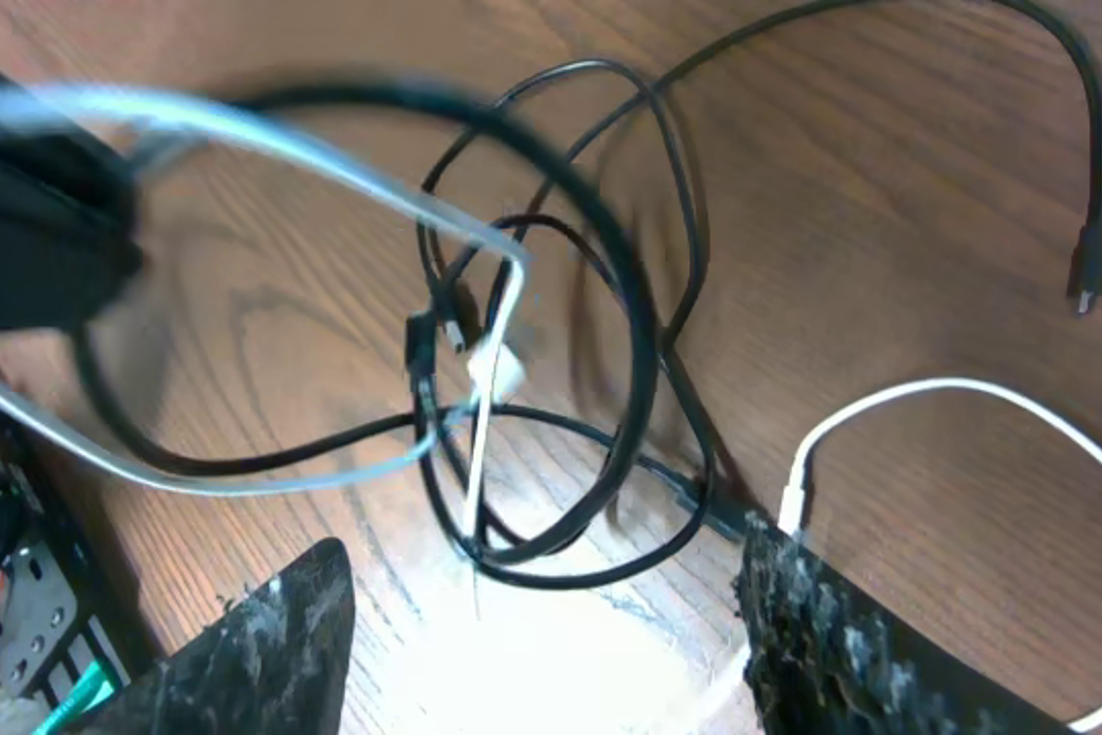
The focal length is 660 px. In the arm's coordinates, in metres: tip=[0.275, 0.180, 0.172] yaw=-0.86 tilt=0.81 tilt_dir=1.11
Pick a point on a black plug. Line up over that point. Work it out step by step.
Black plug: at (1090, 262)
Where the gripper would land: (705, 585)
Offset right in the picture ~ 0.139 m
Offset up in the picture ~ 0.108 m
Picture right, in the arm's axes = (cos(yaw), sin(yaw)) = (cos(-0.86), sin(-0.86)) = (0.652, -0.758)
Picture up, in the arm's axes = (-sin(yaw), cos(yaw)) = (0.758, 0.652)
Move = offset right * picture right + offset up * picture up = 0.139 * (0.652, -0.758) + 0.108 * (0.758, 0.652) = (0.172, -0.035) m
Target = tip + move = (0.275, 0.180) + (0.172, -0.035) = (0.447, 0.145) m
Length of the move = sqrt(0.172**2 + (-0.035)**2) = 0.176 m
Lined up before the move (within 0.02 m)? 0.176 >= 0.02, so no
